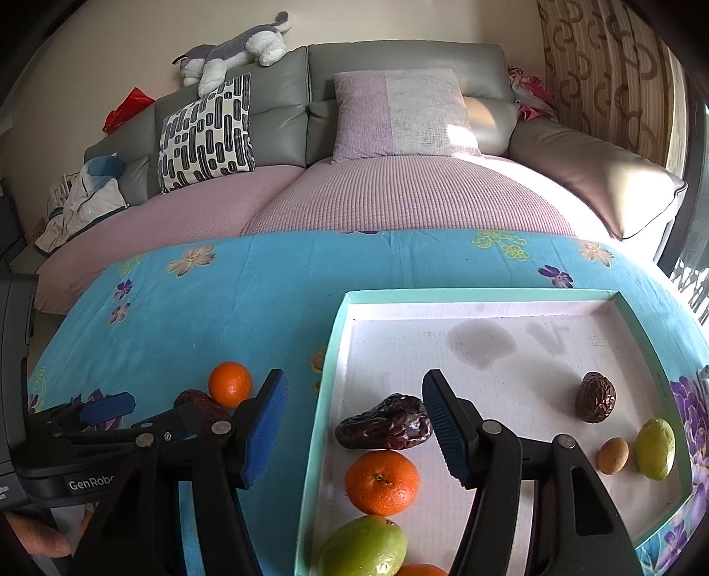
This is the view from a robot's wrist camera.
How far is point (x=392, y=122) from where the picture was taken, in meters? 0.592 m
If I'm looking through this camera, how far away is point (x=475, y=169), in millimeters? 505 mm
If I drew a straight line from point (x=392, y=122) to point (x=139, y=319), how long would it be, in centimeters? 70.5 cm
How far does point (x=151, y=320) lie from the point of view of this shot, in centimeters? 26.7 cm
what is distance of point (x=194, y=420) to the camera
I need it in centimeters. 13.2 cm
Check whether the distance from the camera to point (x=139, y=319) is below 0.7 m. yes
